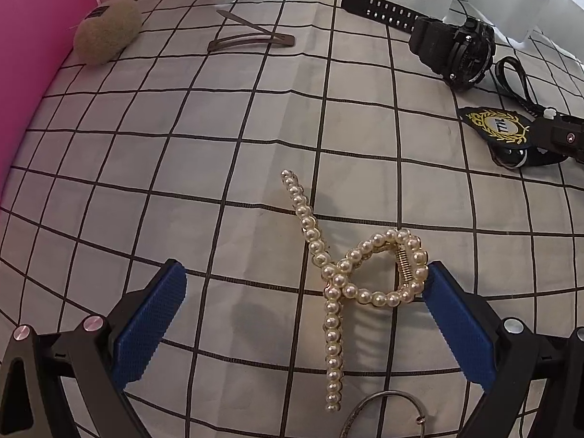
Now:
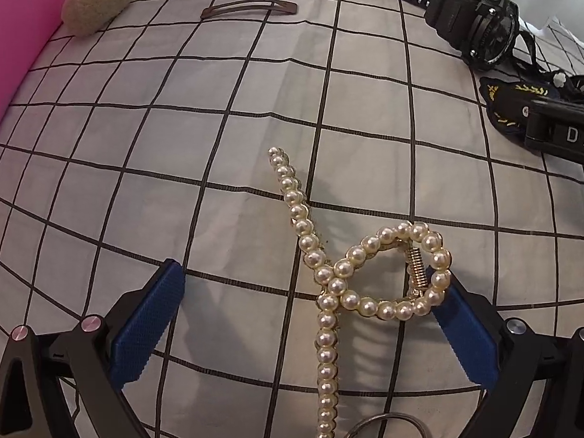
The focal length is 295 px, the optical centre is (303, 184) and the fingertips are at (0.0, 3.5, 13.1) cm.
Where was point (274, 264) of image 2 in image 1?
[286, 267]
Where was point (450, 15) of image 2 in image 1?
[431, 43]
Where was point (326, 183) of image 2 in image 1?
[328, 198]
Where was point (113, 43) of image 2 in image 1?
[126, 73]
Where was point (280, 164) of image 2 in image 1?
[291, 184]
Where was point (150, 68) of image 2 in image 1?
[166, 99]
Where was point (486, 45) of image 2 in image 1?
[465, 68]
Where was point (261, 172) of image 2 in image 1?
[272, 190]
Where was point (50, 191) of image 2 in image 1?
[79, 212]
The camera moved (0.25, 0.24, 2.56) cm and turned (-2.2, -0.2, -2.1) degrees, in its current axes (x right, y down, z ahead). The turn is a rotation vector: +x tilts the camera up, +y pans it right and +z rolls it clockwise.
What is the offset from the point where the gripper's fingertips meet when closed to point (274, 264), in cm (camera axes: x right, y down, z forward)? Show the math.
In image 1: (286, 267)
Lens distortion: small
Corrected for the turn = (286, 267) rotated by (2.2, 0.2, 2.1) degrees = (284, 254)
Parallax in x = 284 - 274 = 10 px
Pixels from centre = 284 - 303 = -19 px
Depth = (focal length × move right - pixels from centre × move ahead) / parallax = (295 × 0.25 - (-19) × 2.56) / 10 = (73.75 - (-48.64)) / 10 = 122.39 / 10 = 12.2 cm
Right of the camera = (x - centre x) × depth / focal length = (274 - 303) × 12.2 / 295 = -1.2 cm
Down from the camera = (y - centre y) × depth / focal length = (264 - 184) × 12.2 / 295 = 3.3 cm
Offset = (right, down, depth) - fingertips = (-1.2, 3.3, 12.2) - (0.0, 3.5, 13.1) = (-1.2, -0.2, -0.9) cm
Between the fingers? yes
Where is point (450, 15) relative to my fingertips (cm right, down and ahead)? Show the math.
In image 1: (431, 43)
Lens distortion: too large to triangulate
Depth by eye ≈ 13.4 cm
Right of the camera ≈ 8.4 cm
Down from the camera ≈ -9.7 cm
Offset = (right, down, depth) - fingertips = (8.4, -9.7, 13.4) - (0.0, 3.5, 13.1) = (8.4, -13.2, 0.3) cm
Between the fingers? no
